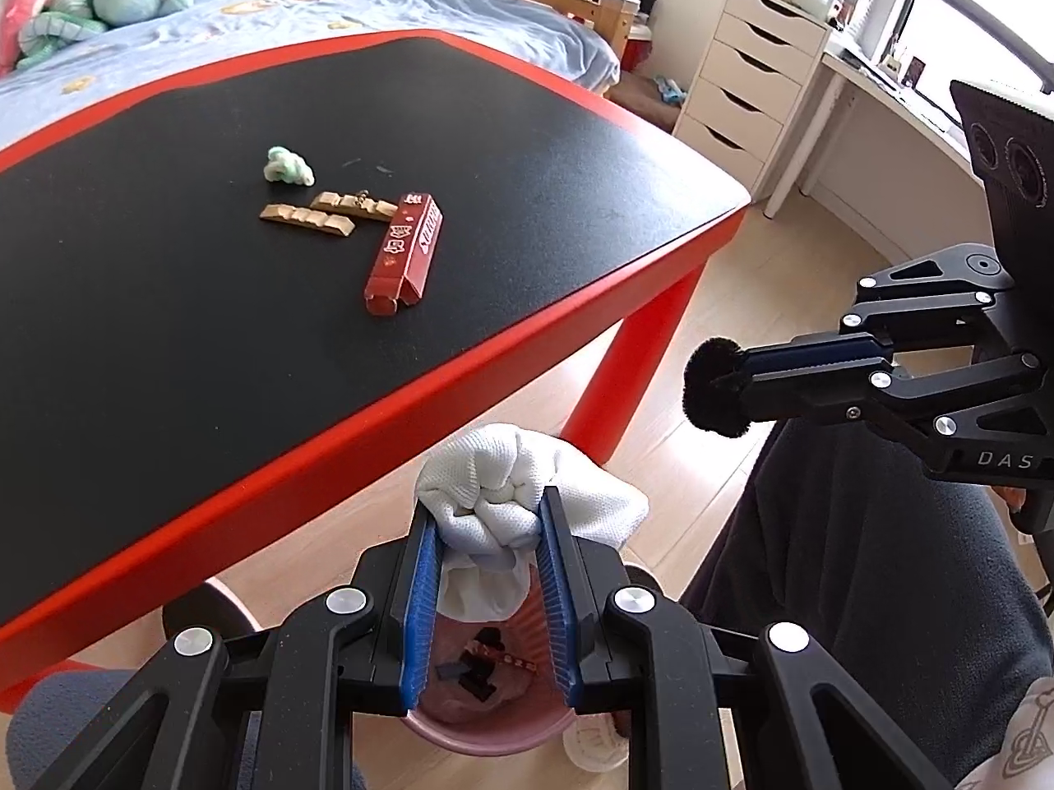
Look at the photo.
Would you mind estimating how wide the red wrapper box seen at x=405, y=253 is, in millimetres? 27 mm
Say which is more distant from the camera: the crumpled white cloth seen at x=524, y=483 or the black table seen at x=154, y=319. The black table
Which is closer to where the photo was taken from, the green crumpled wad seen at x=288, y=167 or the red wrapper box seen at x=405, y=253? The red wrapper box
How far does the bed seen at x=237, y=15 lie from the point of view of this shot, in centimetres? 82.0 cm
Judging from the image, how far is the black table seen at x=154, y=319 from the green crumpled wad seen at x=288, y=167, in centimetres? 13.0 cm
